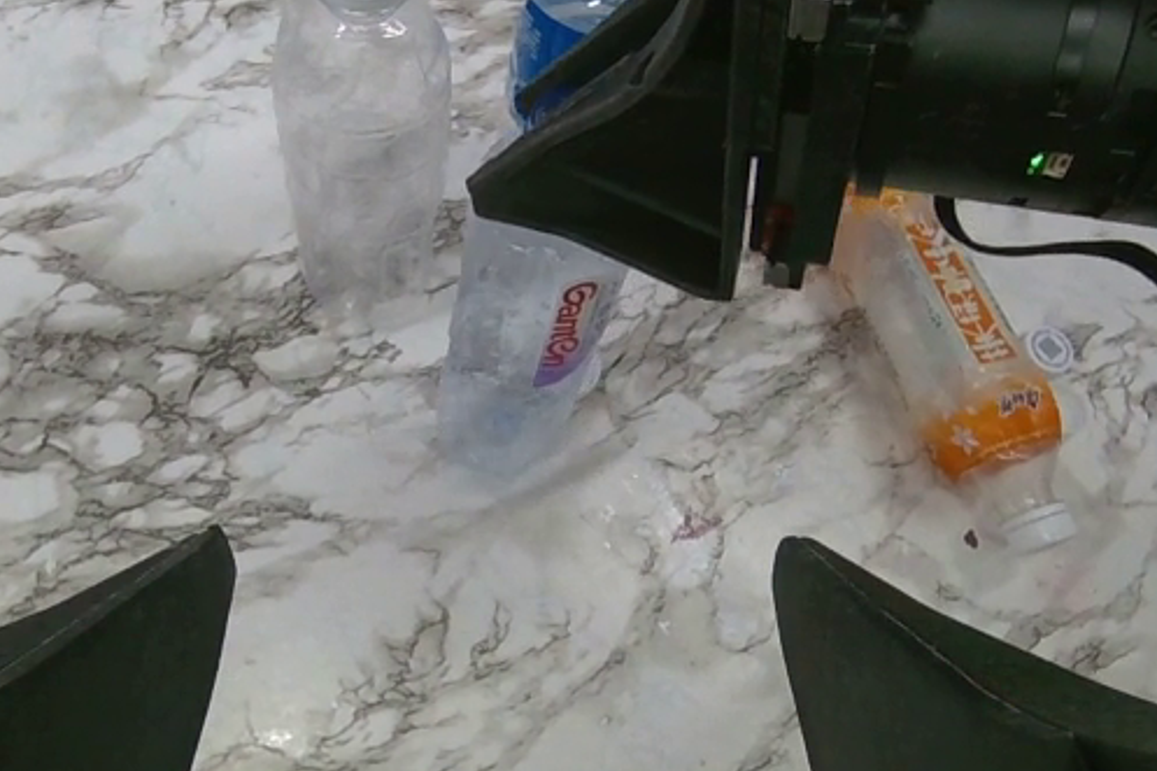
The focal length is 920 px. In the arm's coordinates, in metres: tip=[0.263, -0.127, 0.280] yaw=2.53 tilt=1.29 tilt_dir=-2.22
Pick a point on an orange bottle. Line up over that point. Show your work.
Orange bottle: at (983, 404)
Going straight down, the gripper lands at: (428, 732)
Offset right in the image: about 0.248 m
Offset up in the image: about 0.146 m
Image right, in the arm's axes = (cos(yaw), sin(yaw)) = (cos(2.53), sin(2.53)) = (-0.819, 0.574)
Image up, in the arm's axes = (-sin(yaw), cos(yaw)) = (-0.574, -0.819)
Move = offset right * image right + offset up * image up = 0.248 * (-0.819, 0.574) + 0.146 * (-0.574, -0.819) = (-0.287, 0.023) m
Goal = tip + move = (0.263, -0.127) + (-0.287, 0.023) = (-0.024, -0.104) m
Length of the move = sqrt((-0.287)^2 + 0.023^2) = 0.288 m
Lined up already (within 0.02 m)? 0.288 >= 0.02, so no
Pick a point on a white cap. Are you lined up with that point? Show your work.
White cap: at (1044, 527)
Going straight down, the gripper lands at: (428, 732)
Offset right in the image: about 0.275 m
Offset up in the image: about 0.090 m
Image right, in the arm's axes = (cos(yaw), sin(yaw)) = (cos(2.53), sin(2.53)) = (-0.819, 0.574)
Image up, in the arm's axes = (-sin(yaw), cos(yaw)) = (-0.574, -0.819)
Move = offset right * image right + offset up * image up = 0.275 * (-0.819, 0.574) + 0.090 * (-0.574, -0.819) = (-0.277, 0.084) m
Goal = tip + move = (0.263, -0.127) + (-0.277, 0.084) = (-0.014, -0.043) m
Length of the move = sqrt((-0.277)^2 + 0.084^2) = 0.289 m
Lined up (within 0.02 m)? 0.289 >= 0.02, so no
